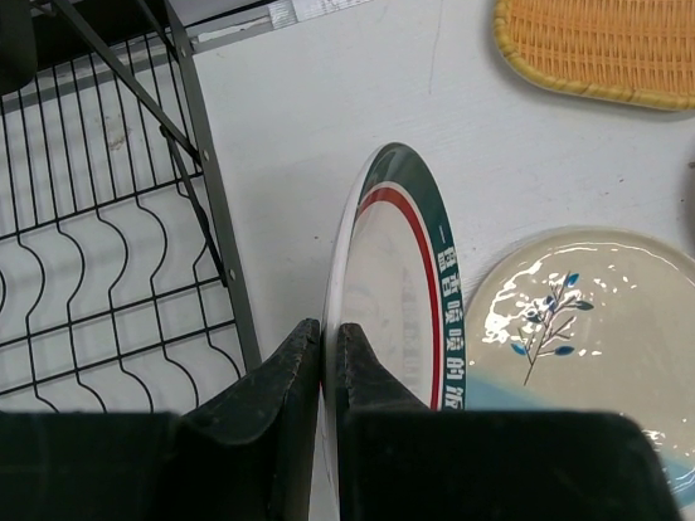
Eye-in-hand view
(1) Say the depth of the surface at (593,120).
Solution: 39.4 centimeters
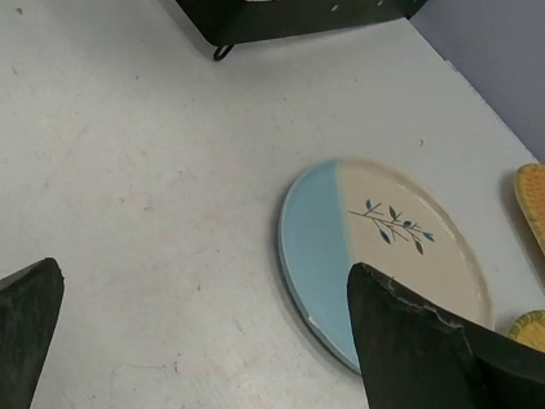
(2) Say the depth of the surface at (122,316).
Solution: 30.3 centimeters
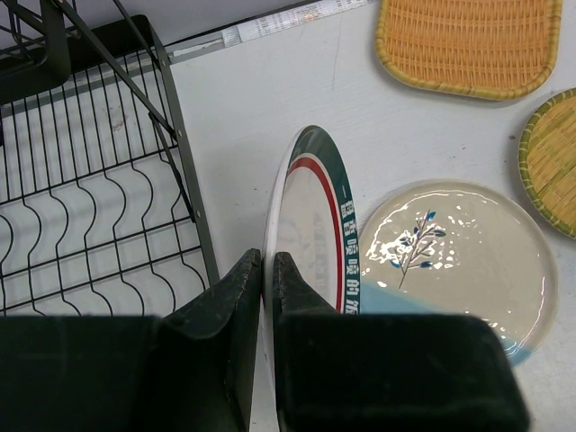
(3) Say the depth of the surface at (240,178).
Solution: 41.4 centimeters
